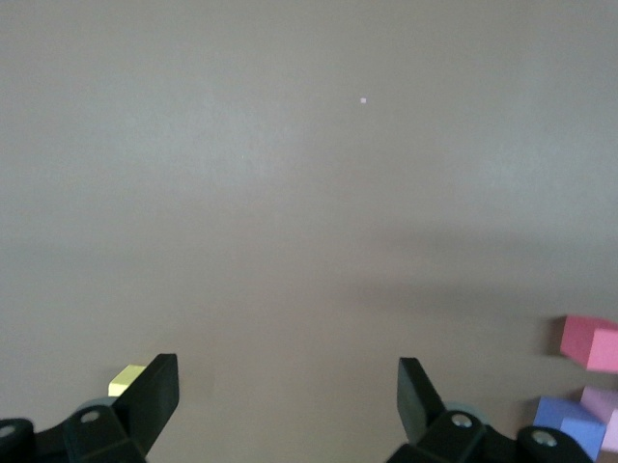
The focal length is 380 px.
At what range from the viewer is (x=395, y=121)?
1.790 ft

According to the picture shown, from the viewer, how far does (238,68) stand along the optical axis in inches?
21.50

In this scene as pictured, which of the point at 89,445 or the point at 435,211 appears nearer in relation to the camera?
the point at 89,445

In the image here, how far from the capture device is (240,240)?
0.58m

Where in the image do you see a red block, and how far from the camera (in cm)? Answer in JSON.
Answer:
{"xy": [591, 342], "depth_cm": 51.7}

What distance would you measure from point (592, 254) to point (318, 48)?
0.51 metres

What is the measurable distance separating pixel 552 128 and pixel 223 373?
62.9 cm

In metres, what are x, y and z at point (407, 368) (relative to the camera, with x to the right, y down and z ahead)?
(0.036, 0.051, 0.142)

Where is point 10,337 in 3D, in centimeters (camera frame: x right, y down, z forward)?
(-50.7, 17.1, 62.3)

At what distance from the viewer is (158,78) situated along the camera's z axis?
0.55m

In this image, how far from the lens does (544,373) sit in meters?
0.59

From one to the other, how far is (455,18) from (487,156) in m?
0.20

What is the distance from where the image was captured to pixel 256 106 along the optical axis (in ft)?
1.81

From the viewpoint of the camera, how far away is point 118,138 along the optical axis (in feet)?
1.87

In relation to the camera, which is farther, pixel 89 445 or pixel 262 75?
pixel 262 75

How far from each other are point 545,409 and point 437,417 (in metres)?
0.61

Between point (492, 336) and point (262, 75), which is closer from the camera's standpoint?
point (262, 75)

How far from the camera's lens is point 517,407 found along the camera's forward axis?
59.8cm
